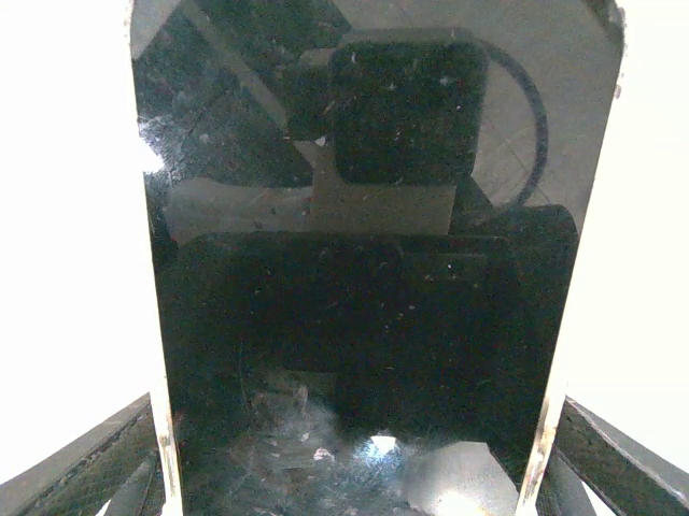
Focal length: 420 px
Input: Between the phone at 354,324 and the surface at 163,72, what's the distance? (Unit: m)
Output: 0.053 metres
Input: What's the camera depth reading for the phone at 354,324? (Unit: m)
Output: 0.078 metres
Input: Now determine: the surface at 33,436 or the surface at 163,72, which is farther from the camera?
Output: the surface at 33,436
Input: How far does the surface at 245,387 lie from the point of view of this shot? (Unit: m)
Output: 0.080 metres
